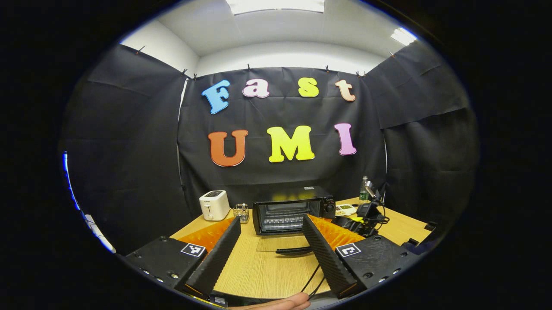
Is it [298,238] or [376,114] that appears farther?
[376,114]

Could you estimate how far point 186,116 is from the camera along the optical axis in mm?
940

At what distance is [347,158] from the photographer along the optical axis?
38.36 inches

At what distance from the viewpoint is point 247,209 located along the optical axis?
682 millimetres

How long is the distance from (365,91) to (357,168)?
2.805ft

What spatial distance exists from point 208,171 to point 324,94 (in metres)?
1.195

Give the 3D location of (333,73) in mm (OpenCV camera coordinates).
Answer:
(598, -974, 1046)

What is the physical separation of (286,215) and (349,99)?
117.8cm

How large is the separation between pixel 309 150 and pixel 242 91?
2.561 ft

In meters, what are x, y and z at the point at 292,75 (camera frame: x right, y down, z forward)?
(0.164, -0.845, 1.026)

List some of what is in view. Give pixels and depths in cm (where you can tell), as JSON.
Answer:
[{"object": "small glass holder", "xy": [243, 212]}, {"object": "handle", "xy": [294, 250], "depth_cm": 35.1}, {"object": "black electric oven", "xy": [293, 209], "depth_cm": 69.6}, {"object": "white toaster", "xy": [214, 205], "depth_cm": 63.1}]

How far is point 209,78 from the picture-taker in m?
0.993

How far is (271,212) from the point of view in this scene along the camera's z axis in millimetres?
677

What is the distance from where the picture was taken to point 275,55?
1.076 metres

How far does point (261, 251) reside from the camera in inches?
15.39

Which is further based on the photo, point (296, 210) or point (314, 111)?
point (314, 111)

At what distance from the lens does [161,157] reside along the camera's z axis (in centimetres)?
74.3

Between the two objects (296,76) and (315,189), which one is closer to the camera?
(315,189)
